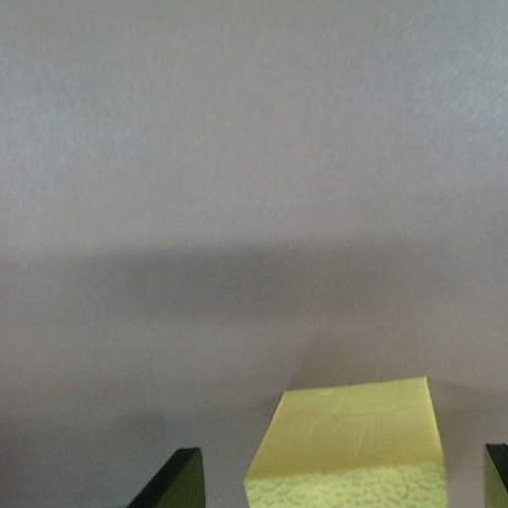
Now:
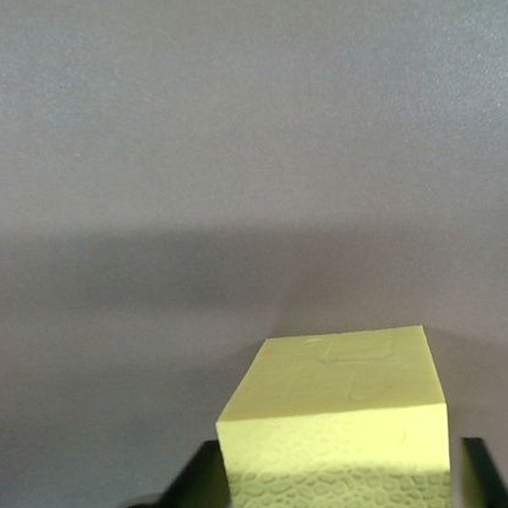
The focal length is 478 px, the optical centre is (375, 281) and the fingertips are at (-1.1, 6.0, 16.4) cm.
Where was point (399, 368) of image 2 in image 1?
[403, 424]
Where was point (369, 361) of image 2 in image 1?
[377, 415]
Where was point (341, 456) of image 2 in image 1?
out of view
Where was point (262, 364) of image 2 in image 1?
[282, 419]
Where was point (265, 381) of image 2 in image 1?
[284, 438]
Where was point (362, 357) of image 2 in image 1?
[370, 411]
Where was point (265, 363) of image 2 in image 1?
[284, 418]
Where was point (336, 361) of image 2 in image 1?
[348, 415]
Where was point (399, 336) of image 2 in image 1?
[404, 389]
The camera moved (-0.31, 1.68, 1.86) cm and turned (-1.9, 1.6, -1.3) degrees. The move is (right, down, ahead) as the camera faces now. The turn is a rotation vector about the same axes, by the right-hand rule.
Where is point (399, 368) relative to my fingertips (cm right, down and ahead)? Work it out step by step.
Match in image 1: (403, 424)
Lens distortion: small
Without the rotation = (403, 424) rotated by (1.9, -1.6, 1.3) degrees = (386, 407)
Disparity in y = 407 − 368 = 39 px
Pixels from centre = 407 − 281 = 126 px
Depth = (focal length × move down − pixels from centre × move ahead) / disparity = (478 × 1.68 − 126 × 1.86) / 39 = (803.04 − 234.36) / 39 = 568.68 / 39 = 14.6 cm
Right of the camera = (x − centre x) × depth / focal length = (399 − 375) × 14.6 / 478 = 0.7 cm
Down from the camera = (y − centre y) × depth / focal length = (368 − 281) × 14.6 / 478 = 2.7 cm
From the fingertips = (right, down, depth) − fingertips = (0.7, 2.7, 14.6) − (-1.1, 6.0, 16.4) = (1.8, -3.3, -1.8) cm
Between the fingers? no
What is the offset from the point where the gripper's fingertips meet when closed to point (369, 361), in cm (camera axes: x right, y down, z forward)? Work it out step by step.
Match in image 1: (377, 415)
Lens distortion: small
Without the rotation = (377, 415) rotated by (1.9, -1.6, 1.3) degrees = (361, 398)
Disparity in y = 398 − 361 = 37 px
Pixels from centre = 398 − 281 = 117 px
Depth = (focal length × move down − pixels from centre × move ahead) / disparity = (478 × 1.68 − 117 × 1.86) / 37 = (803.04 − 217.62) / 37 = 585.42 / 37 = 15.8 cm
Right of the camera = (x − centre x) × depth / focal length = (369 − 375) × 15.8 / 478 = -0.2 cm
Down from the camera = (y − centre y) × depth / focal length = (361 − 281) × 15.8 / 478 = 2.6 cm
From the fingertips = (right, down, depth) − fingertips = (-0.2, 2.6, 15.8) − (-1.1, 6.0, 16.4) = (0.9, -3.4, -0.6) cm
Between the fingers? no
